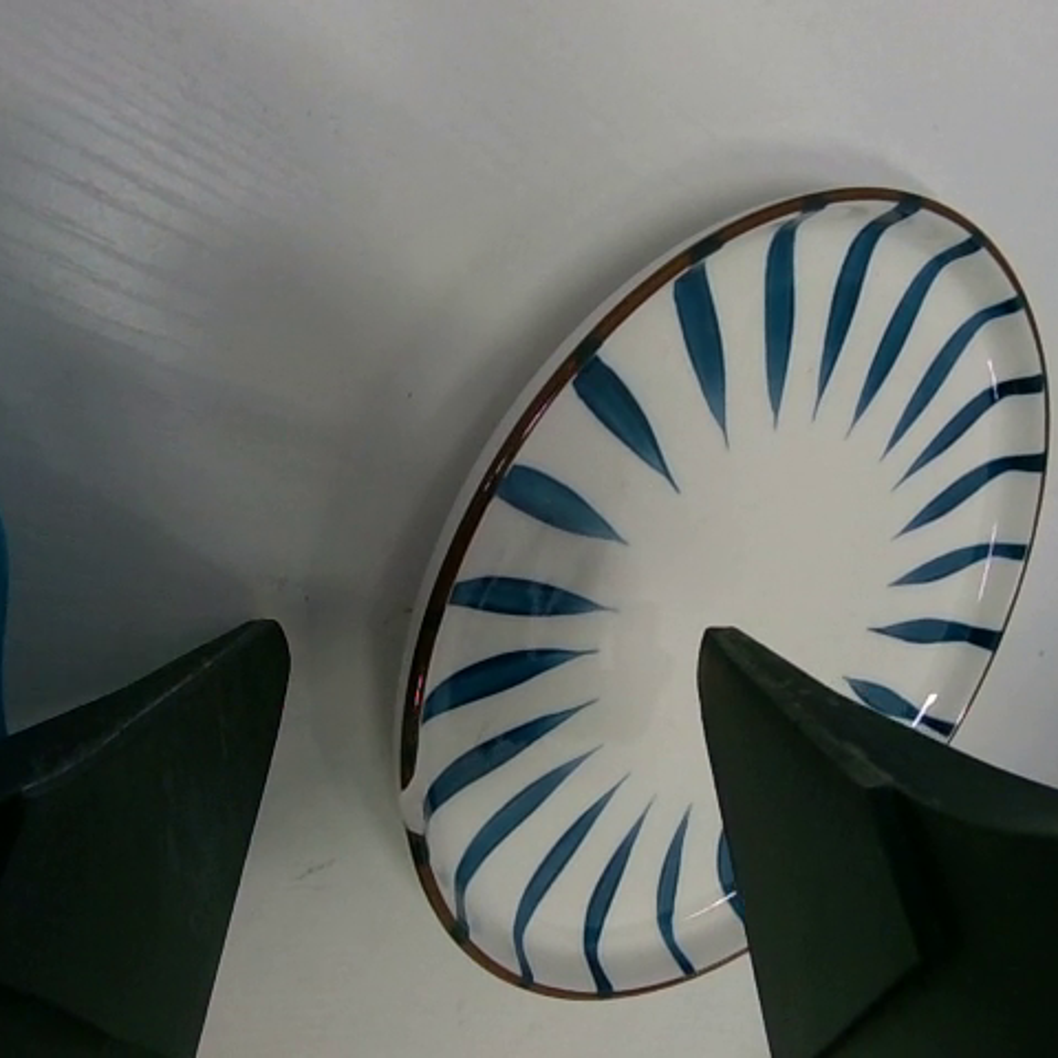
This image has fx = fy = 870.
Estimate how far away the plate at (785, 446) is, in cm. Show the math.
Real size ≈ 19.6 cm
Opposite edges: (422, 883), (1014, 279)
Size in the image = √((1014 − 422)² + (883 − 279)²) = 846 px
Distance = focal length × real size / size in the image = 870 × 19.6 / 846 = 20.2 cm
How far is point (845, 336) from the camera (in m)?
0.192
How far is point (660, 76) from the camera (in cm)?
15.1
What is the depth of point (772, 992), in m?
0.106
